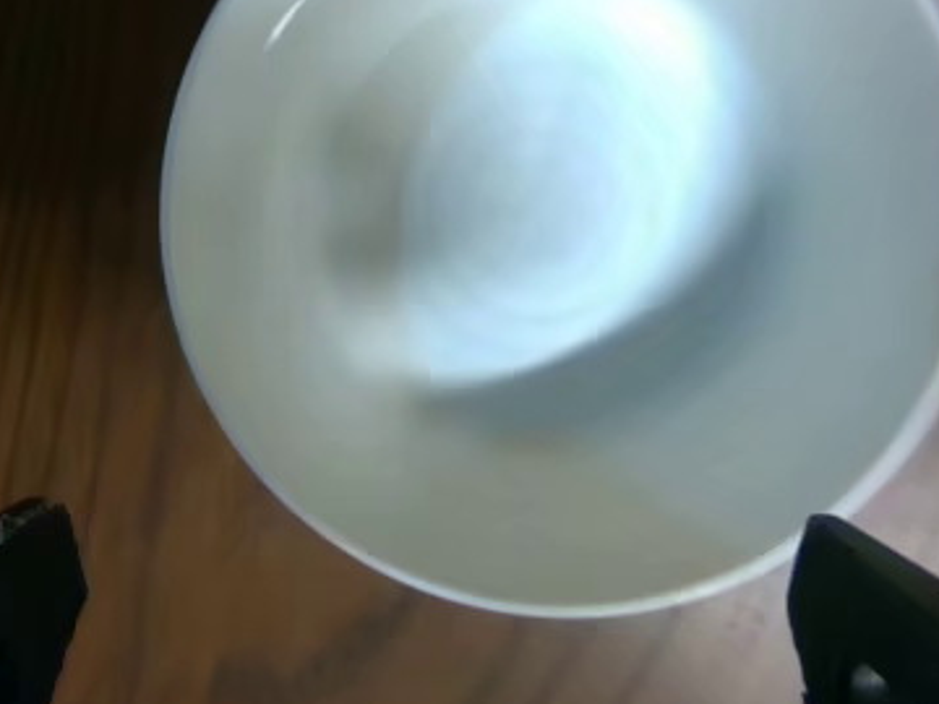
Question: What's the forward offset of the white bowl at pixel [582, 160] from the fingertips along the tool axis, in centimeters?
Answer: 8.7 cm.

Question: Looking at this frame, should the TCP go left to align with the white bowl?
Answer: No.

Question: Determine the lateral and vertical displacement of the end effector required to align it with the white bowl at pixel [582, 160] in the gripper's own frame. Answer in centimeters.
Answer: Right: 3.1 cm, then up: 2.2 cm.

